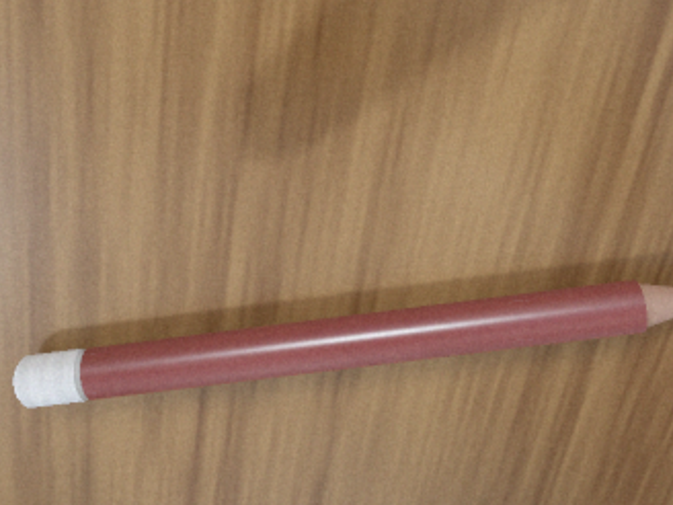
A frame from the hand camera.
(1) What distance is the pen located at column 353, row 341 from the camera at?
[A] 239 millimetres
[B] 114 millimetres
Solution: B
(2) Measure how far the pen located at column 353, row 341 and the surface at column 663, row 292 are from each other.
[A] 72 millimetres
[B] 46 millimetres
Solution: B
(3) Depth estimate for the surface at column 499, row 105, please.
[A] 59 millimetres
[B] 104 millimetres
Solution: B
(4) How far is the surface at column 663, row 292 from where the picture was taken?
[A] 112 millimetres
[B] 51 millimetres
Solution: A
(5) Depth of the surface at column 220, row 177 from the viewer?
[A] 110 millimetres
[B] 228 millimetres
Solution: A
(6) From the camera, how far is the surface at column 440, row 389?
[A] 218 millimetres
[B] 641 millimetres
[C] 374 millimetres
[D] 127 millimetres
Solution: D
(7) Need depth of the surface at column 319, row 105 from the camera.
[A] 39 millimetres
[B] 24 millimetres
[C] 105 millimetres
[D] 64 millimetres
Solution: C
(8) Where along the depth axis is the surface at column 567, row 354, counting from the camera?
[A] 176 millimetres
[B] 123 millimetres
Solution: B
